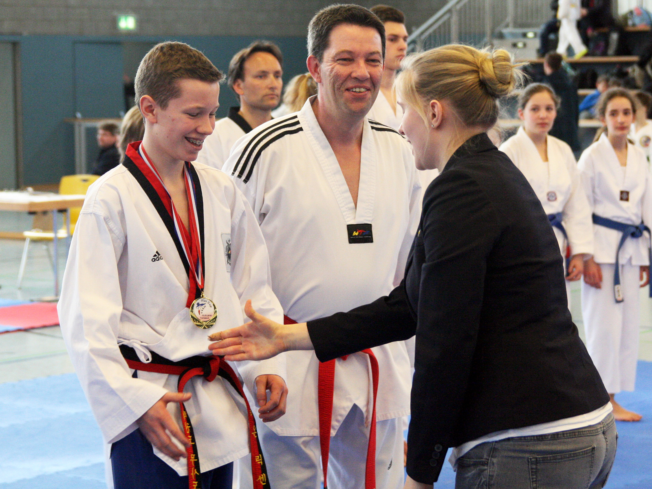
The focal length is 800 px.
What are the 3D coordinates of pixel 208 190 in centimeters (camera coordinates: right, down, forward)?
(-28, -13, 191)

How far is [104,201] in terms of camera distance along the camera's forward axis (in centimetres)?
172

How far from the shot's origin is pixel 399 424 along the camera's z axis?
239 centimetres

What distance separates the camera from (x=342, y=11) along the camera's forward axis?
2.29 meters

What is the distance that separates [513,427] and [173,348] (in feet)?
2.41

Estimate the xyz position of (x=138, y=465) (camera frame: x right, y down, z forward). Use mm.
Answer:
(-395, 466, 1693)

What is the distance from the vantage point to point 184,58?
1.82m

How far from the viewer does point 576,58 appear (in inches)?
541

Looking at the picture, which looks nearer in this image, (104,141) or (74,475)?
(74,475)

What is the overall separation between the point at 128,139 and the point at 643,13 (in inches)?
539

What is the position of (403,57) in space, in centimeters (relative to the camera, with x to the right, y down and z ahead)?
(37, -89, 382)

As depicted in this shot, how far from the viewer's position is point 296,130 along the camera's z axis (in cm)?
234

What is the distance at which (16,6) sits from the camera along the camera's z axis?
48.2ft

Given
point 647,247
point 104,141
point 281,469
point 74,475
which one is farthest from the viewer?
point 104,141

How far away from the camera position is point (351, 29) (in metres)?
2.27

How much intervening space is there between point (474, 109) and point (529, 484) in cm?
72

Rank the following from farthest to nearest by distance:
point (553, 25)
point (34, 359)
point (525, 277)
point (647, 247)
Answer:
1. point (553, 25)
2. point (34, 359)
3. point (647, 247)
4. point (525, 277)

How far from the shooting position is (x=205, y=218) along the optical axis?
6.11 feet

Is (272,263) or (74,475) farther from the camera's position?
(74,475)

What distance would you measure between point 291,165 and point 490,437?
1073mm

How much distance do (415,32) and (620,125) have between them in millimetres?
11552

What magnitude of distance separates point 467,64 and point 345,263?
790 millimetres

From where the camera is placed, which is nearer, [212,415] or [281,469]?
[212,415]
